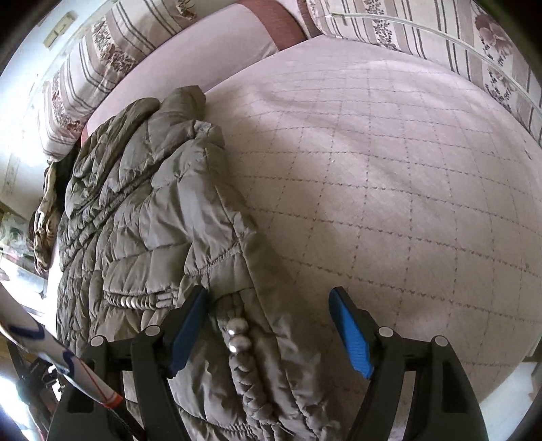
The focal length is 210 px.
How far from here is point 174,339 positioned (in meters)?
0.069

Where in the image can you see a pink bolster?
[216, 37]

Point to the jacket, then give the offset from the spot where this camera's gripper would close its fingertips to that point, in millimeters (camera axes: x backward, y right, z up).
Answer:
(142, 217), offset (-64, -137, 56)

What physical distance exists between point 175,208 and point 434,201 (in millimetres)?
210

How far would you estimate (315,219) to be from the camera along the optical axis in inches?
5.98

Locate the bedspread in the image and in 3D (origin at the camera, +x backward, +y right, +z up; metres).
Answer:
(389, 169), at (-0.142, 0.095, 0.053)

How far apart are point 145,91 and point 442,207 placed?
708mm

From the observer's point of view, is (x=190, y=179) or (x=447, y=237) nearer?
(x=447, y=237)

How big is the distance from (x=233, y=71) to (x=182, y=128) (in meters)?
0.387

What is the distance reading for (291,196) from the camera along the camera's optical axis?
0.169 m

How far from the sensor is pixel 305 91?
0.235 meters

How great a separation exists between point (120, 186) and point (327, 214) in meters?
0.288

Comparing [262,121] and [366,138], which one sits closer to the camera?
[366,138]

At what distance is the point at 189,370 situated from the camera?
0.307ft

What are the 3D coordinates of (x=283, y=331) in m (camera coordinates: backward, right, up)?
(-0.093, 0.006, -0.046)

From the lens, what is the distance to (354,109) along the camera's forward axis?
18.5 cm

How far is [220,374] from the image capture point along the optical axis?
0.092 metres

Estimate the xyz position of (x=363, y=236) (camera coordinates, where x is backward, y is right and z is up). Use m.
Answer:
(-0.132, 0.063, -0.001)

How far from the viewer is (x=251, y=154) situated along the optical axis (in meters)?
0.212

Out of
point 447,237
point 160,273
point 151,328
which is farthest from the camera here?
point 160,273
